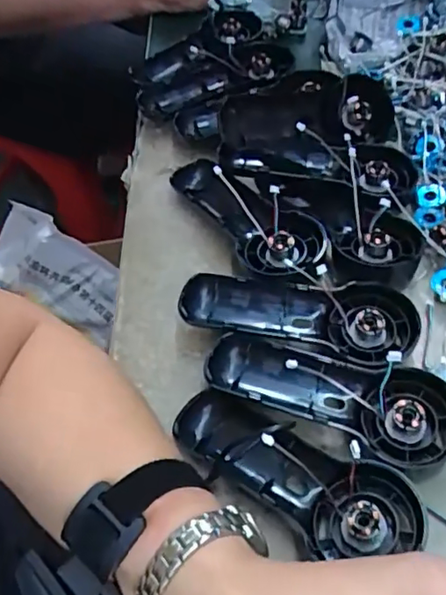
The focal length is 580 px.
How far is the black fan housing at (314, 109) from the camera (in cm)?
45.6
